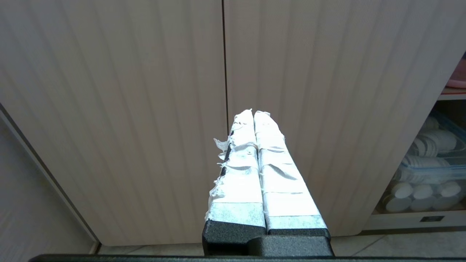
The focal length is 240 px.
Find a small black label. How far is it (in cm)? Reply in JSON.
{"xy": [434, 218], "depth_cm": 77.2}
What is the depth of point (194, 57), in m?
0.393
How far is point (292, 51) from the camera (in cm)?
39.5
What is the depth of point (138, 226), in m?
0.708
